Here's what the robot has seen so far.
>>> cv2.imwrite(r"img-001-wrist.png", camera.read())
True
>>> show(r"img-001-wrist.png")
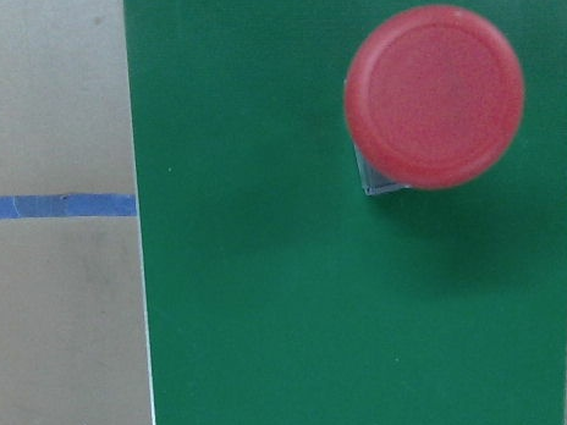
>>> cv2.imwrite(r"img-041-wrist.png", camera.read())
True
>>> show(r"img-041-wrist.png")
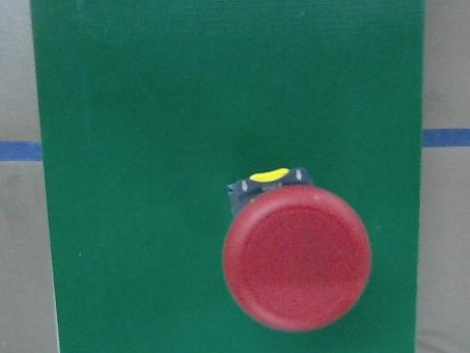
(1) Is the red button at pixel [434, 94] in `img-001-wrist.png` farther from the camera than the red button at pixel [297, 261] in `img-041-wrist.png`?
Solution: nope
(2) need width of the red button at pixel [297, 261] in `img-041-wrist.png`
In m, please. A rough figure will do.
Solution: about 0.05 metres
